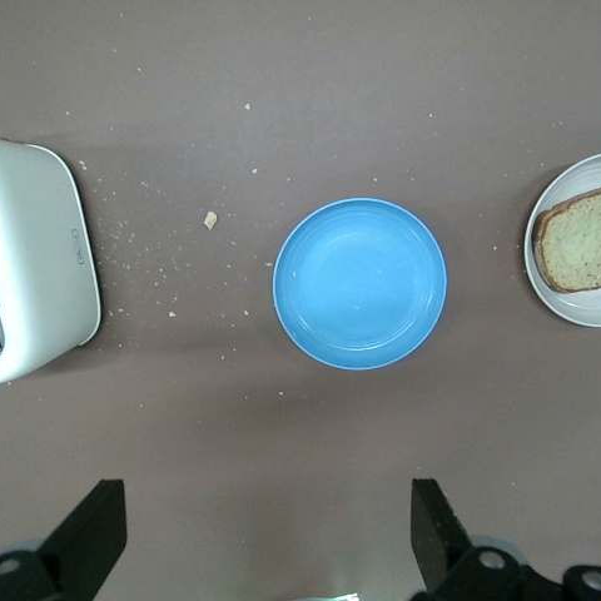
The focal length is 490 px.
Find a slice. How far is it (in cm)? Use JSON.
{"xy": [599, 238], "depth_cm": 54.7}
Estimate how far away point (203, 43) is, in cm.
52.0
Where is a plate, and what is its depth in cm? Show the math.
Location: (359, 282)
Endpoints: (273, 283), (446, 283)
Span in the image = 446 - 273 = 173 px
True span ≈ 19.8 cm
Depth = focal length × true span / span in the image = 490 × 19.8 / 173 = 56.1 cm
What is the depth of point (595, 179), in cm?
54.6
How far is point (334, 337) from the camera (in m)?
0.58
